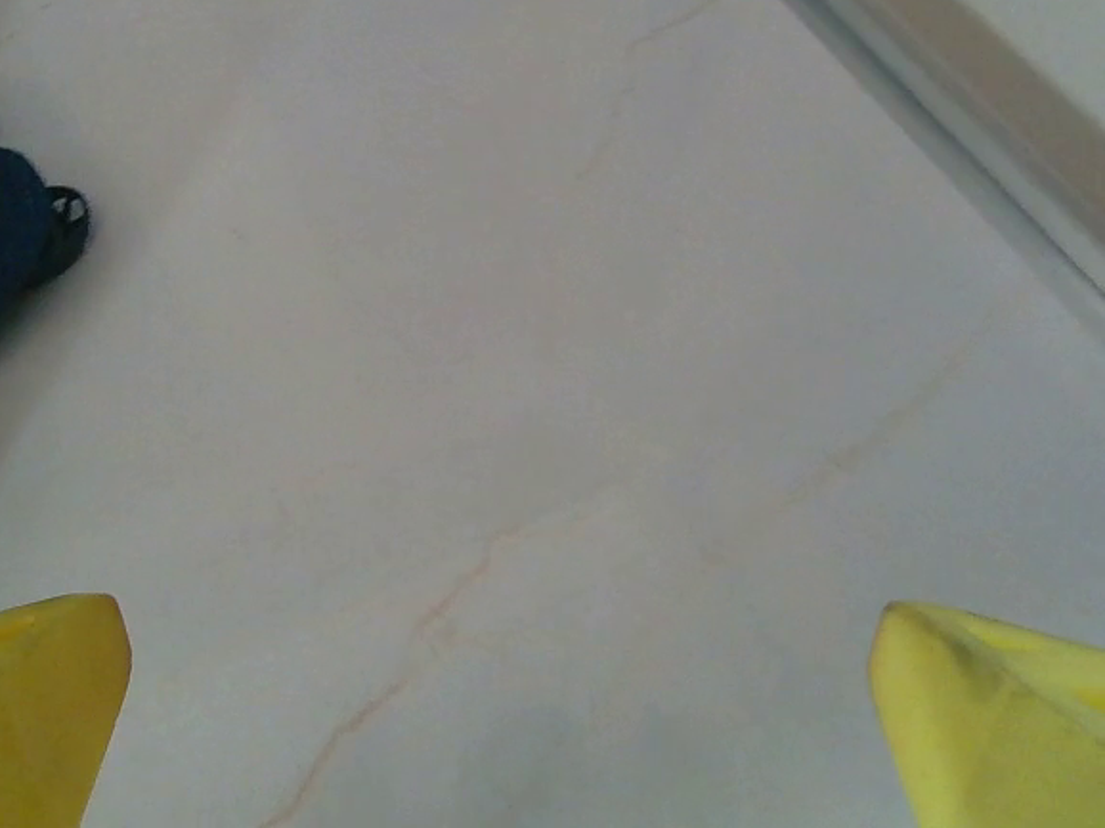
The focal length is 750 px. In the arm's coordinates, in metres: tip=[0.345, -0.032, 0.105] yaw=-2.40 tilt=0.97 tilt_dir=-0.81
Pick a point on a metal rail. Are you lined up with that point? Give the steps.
Metal rail: at (914, 64)
Where the gripper would land if lowered straight down: (507, 703)
Gap right in the image ≈ 0.153 m
Gap up in the image ≈ 0.219 m
Image right, in the arm's axes = (cos(yaw), sin(yaw)) = (cos(-2.40), sin(-2.40)) = (-0.737, -0.675)
Image up, in the arm's axes = (-sin(yaw), cos(yaw)) = (0.675, -0.737)
Move = gap right · image right + gap up · image up = 0.153 · (-0.737, -0.675) + 0.219 · (0.675, -0.737) = (0.035, -0.265) m
Target = tip + move = (0.345, -0.032) + (0.035, -0.265) = (0.380, -0.297) m
Distance to move = √(0.035² + (-0.265)²) = 0.267 m
Lined up (within 0.02 m)? 0.267 ≥ 0.02, so no
